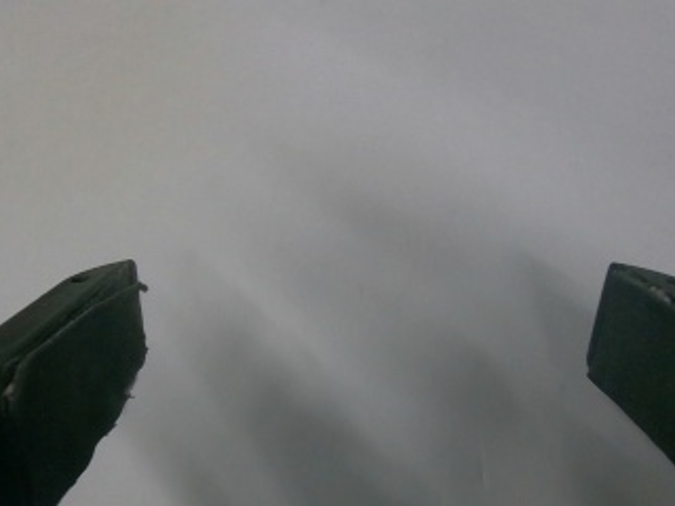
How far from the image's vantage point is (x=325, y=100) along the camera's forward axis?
0.560 feet

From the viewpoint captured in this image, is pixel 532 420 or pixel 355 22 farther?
pixel 355 22

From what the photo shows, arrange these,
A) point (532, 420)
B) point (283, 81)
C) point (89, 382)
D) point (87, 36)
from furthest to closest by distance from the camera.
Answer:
point (87, 36) > point (283, 81) > point (532, 420) > point (89, 382)

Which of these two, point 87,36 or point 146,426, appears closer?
point 146,426

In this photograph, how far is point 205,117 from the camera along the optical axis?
0.171 meters

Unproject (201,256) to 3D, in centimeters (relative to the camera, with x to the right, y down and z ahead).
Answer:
(-4.4, 0.1, 14.5)

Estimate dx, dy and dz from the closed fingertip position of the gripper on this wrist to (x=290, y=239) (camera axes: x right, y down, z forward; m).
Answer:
(-0.019, -0.011, 0.033)

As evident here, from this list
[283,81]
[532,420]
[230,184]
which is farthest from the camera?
[283,81]

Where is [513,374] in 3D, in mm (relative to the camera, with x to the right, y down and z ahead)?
(46, 32, 122)

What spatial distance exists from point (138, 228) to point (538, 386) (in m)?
0.130

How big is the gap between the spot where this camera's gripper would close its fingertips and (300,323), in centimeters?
2.8

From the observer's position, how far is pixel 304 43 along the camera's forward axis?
0.185 meters

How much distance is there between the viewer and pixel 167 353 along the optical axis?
131 mm

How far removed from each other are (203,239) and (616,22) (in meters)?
0.174

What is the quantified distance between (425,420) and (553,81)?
128 mm

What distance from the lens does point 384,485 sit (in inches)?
4.42

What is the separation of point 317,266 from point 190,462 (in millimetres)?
64

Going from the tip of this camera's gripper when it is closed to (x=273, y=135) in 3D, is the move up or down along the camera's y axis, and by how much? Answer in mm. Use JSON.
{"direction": "up", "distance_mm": 49}

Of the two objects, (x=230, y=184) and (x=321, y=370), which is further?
(x=230, y=184)

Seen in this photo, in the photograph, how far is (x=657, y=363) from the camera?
0.076 m

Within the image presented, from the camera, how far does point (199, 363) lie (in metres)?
0.129

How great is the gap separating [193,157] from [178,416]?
0.089 metres

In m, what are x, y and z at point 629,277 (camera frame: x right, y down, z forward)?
(0.050, 0.004, 0.081)

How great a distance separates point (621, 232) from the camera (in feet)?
0.455

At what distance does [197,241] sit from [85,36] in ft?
0.414

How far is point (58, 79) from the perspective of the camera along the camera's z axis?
188 mm

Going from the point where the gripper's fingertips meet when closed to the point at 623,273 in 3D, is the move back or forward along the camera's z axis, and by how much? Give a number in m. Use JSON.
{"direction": "back", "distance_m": 0.030}
